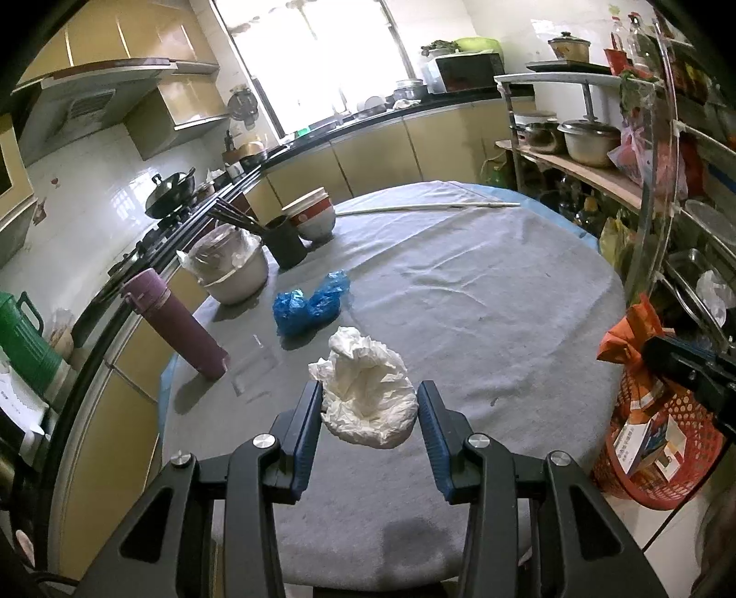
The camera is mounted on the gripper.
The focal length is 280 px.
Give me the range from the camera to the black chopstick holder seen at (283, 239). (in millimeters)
580 mm
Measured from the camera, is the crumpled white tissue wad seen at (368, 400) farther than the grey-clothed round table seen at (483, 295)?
nope
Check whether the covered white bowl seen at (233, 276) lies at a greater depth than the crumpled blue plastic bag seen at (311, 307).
yep
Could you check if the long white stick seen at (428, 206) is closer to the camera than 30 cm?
nope
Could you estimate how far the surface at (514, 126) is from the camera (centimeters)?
75.0 cm
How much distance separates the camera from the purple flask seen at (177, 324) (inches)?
14.2 in
